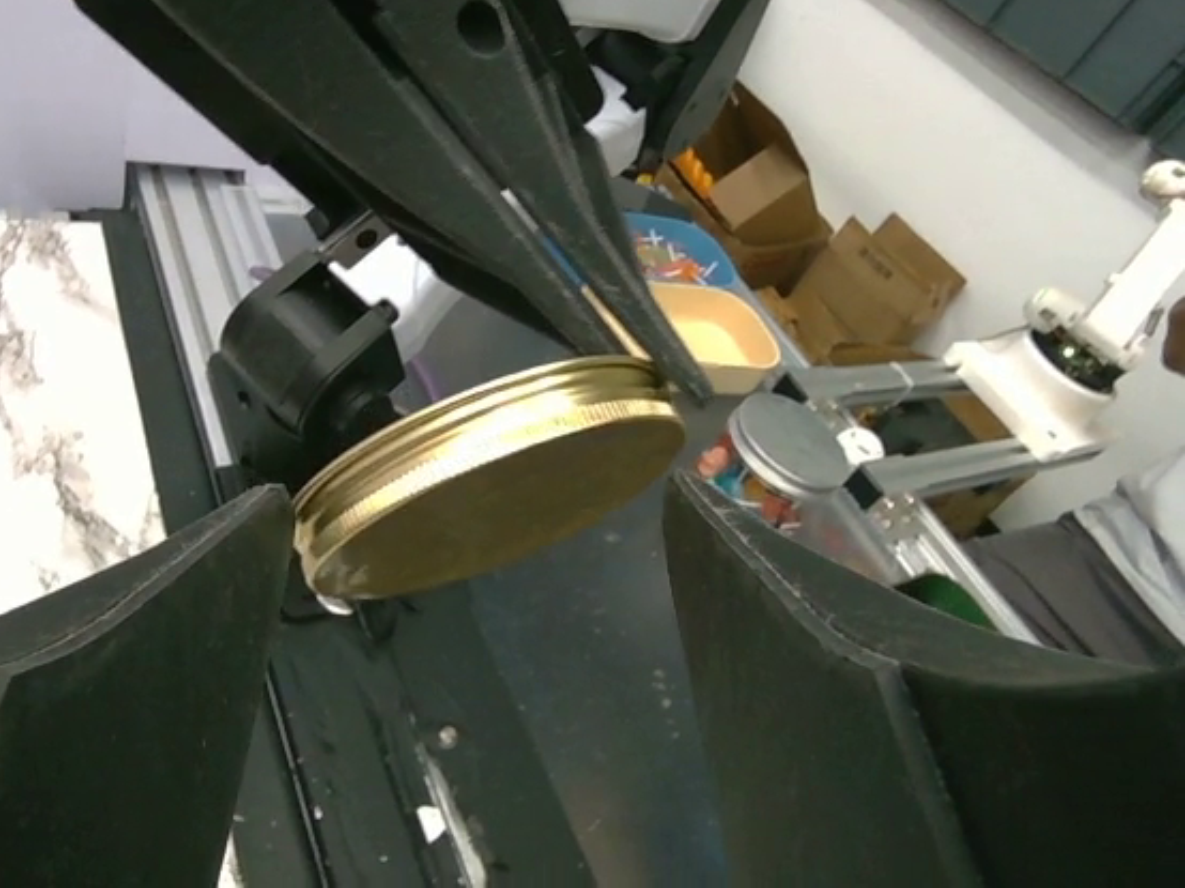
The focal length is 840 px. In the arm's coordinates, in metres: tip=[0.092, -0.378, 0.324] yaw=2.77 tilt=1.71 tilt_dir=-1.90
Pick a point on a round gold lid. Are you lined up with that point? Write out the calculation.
Round gold lid: pixel (488, 476)
Where the gripper would land, going straight down: (470, 490)
Error right in the picture ≈ 0.001 m
Error up in the picture ≈ -0.005 m
Picture right, in the arm's axes = (cos(yaw), sin(yaw)) = (cos(2.77), sin(2.77)) = (-0.932, 0.363)
Picture up, in the arm's axes = (-sin(yaw), cos(yaw)) = (-0.363, -0.932)
Move = error right × picture right + error up × picture up = 0.001 × (-0.932, 0.363) + (-0.005) × (-0.363, -0.932) = (0.001, 0.005) m
Target = tip + move = (0.092, -0.378) + (0.001, 0.005) = (0.093, -0.373) m
Distance to move = √(0.001² + 0.005²) = 0.005 m
Lined up (within 0.02 m)? 0.005 < 0.02, so yes
